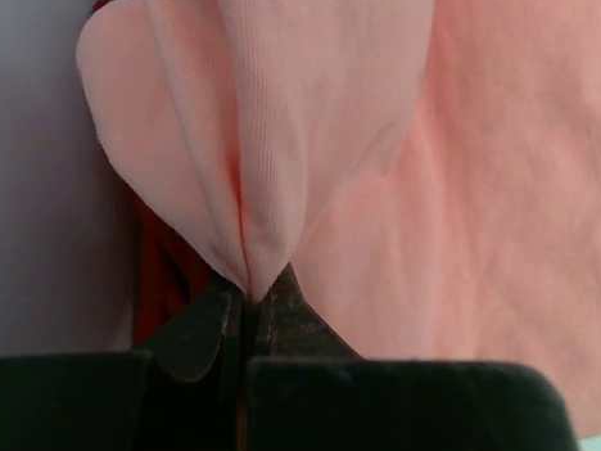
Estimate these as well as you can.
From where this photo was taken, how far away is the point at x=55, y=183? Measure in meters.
About 0.17 meters.

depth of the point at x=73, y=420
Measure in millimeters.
Roughly 31 millimeters.

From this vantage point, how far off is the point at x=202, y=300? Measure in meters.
The point at x=202, y=300 sits about 0.11 meters away.

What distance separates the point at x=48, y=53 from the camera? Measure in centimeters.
The camera is 17 centimeters from the point at x=48, y=53.

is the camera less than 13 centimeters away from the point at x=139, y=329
No

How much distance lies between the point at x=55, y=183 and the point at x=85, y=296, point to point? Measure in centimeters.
It's about 4 centimeters.

